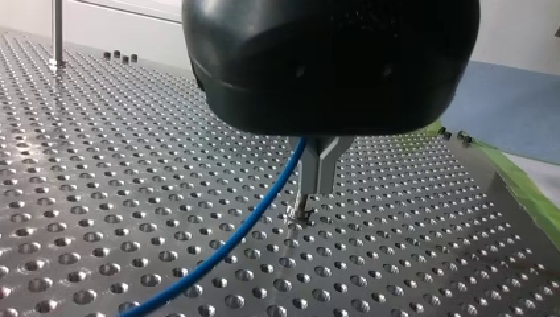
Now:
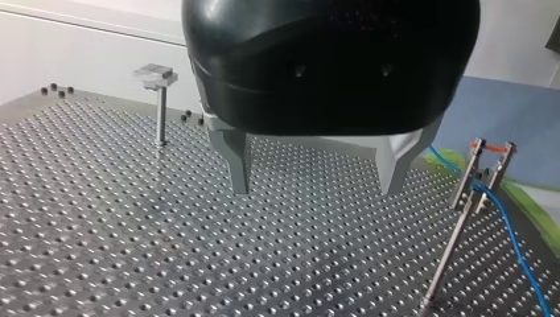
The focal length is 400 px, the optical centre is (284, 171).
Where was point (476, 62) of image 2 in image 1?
[477, 51]
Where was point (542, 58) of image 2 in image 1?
[549, 46]
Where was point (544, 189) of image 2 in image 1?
[532, 159]
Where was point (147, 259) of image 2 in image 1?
out of view
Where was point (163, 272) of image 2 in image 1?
out of view
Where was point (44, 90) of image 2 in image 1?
out of view
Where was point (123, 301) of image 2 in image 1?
out of view
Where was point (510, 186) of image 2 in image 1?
[485, 149]
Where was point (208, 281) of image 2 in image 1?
out of view
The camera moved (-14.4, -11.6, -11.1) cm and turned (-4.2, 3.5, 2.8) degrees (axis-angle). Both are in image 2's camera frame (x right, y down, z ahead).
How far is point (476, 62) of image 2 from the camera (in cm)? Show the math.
In image 1: (477, 51)
Lens distortion: small
Corrected for the turn = (477, 51) rotated by (4.2, -3.5, -2.8) degrees = (445, 13)
Parallax in y = 13 - 62 = -49 px
Pixels from centre = 13 - 171 = -158 px
Depth = (focal length * move down - pixels from centre * move ahead) / parallax = (400 * (-11.6) - (-158) * (-11.1)) / (-49) = (-4640 - 1753.8) / (-49) = -6393.8 / (-49) = 130.5 cm
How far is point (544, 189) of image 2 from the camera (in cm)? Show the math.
In image 1: (532, 159)
Lens distortion: small
Corrected for the turn = (532, 159) rotated by (4.2, -3.5, -2.8) degrees = (499, 119)
Parallax in y = 119 - 189 = -70 px
Pixels from centre = 119 - 171 = -52 px
Depth = (focal length * move down - pixels from centre * move ahead) / parallax = (400 * (-11.6) - (-52) * (-11.1)) / (-70) = (-4640 - 577.2) / (-70) = -5217.2 / (-70) = 74.5 cm
